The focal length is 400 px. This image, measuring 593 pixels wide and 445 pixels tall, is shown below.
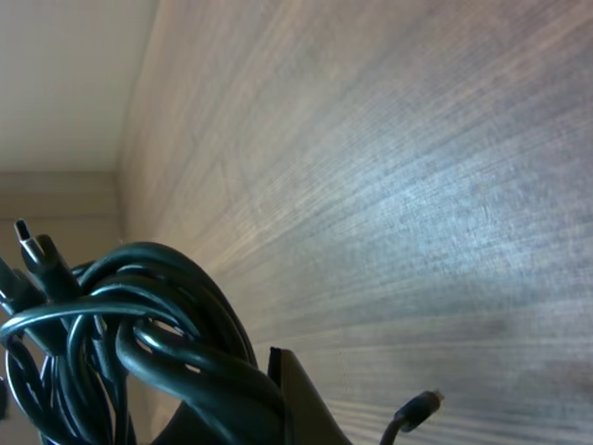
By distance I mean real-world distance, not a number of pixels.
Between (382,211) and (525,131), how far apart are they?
8.2 cm

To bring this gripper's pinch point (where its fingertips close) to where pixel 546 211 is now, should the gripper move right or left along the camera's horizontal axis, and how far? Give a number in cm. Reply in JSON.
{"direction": "right", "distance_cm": 10.2}

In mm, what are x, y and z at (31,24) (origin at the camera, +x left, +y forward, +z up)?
(363, 511, 273)

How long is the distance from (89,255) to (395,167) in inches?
32.76

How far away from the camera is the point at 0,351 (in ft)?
2.352

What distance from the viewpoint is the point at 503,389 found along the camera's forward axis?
178 millimetres

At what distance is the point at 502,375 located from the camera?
178 millimetres

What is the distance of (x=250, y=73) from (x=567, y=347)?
28.4 cm

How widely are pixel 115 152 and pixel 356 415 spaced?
31.47 inches

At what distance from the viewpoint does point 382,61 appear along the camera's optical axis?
8.50 inches

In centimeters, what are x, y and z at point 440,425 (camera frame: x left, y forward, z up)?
(-7.1, 20.6, -10.1)

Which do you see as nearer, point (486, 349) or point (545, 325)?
point (545, 325)

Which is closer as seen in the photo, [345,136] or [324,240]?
[345,136]

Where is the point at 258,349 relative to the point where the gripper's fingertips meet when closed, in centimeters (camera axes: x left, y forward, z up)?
(2.5, 27.1, -8.1)

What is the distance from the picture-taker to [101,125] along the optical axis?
2.494ft

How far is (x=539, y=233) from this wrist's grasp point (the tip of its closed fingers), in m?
0.125

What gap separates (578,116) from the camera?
0.147 m

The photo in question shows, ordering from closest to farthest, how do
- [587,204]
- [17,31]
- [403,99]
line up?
[587,204] < [403,99] < [17,31]

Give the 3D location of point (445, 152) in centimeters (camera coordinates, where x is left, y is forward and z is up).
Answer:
(-6.8, 19.0, 3.2)

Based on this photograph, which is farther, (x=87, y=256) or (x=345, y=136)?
(x=87, y=256)

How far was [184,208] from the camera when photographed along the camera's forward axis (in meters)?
0.510

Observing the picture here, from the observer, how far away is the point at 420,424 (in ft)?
0.704

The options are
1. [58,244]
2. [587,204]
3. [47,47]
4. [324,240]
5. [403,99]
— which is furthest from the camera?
[58,244]

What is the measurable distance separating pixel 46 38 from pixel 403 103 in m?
0.571

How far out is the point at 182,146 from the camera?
494 mm

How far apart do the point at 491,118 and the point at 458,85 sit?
2.1 centimetres

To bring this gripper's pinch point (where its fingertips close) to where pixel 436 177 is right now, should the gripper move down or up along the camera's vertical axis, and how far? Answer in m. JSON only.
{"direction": "up", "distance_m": 0.056}
